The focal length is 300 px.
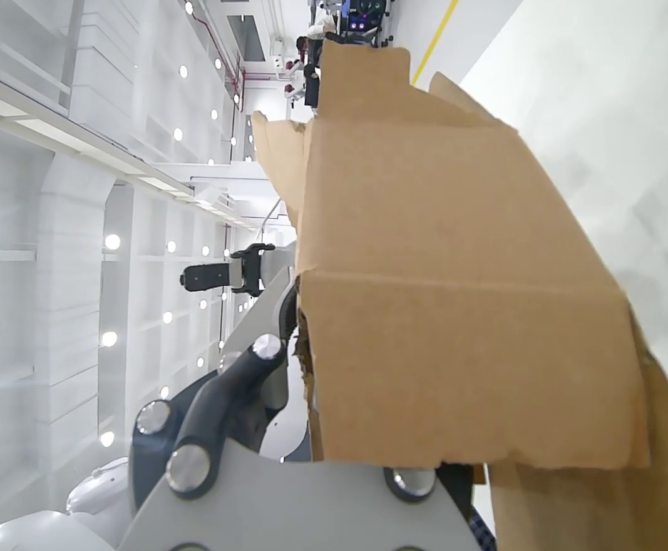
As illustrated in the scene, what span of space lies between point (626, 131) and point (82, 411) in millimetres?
5556

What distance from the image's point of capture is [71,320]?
3.769 meters

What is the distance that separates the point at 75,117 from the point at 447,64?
4.580 m

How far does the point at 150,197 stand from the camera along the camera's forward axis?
16.236ft

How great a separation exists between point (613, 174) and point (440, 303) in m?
0.240

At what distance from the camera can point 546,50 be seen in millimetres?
256

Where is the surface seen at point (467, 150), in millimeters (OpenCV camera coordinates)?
(46, -43, 101)

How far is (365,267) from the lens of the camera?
6.8 cm

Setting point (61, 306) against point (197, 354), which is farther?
point (197, 354)

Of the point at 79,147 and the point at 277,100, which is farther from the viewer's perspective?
the point at 277,100

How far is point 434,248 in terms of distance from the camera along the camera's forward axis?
74 mm

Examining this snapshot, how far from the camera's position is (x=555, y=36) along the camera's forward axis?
245 millimetres

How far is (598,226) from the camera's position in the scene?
0.220 metres

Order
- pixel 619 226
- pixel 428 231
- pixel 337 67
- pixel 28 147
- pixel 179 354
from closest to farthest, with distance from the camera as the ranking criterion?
pixel 428 231 → pixel 337 67 → pixel 619 226 → pixel 28 147 → pixel 179 354

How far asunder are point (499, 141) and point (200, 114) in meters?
7.305

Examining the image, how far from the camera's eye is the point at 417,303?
65mm

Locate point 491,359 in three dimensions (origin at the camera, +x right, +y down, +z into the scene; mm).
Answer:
(33, 18, 63)

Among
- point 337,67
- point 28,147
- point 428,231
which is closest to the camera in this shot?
point 428,231

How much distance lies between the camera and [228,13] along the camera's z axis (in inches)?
218.13

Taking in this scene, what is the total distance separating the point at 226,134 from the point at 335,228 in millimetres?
7562

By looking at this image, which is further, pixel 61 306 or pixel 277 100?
pixel 277 100

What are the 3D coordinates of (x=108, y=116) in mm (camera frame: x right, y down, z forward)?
(-3215, -2267, 3841)

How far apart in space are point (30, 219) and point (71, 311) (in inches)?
53.22
